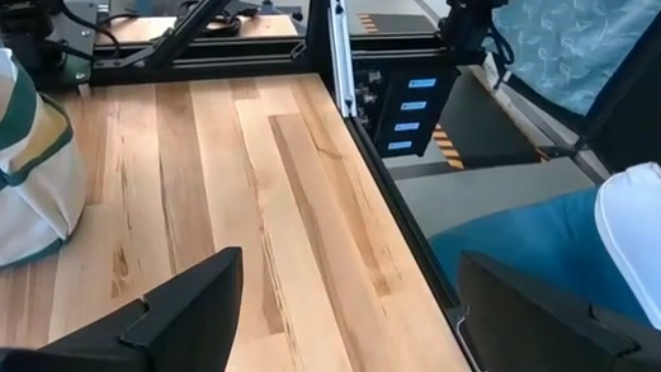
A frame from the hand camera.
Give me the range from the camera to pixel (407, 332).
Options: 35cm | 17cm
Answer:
35cm
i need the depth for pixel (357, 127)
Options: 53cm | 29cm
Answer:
53cm
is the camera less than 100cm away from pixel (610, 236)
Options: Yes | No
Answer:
Yes
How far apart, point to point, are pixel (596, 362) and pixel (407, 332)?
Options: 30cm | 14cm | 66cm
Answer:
30cm
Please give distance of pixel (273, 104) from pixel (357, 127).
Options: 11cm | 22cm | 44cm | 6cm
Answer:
11cm
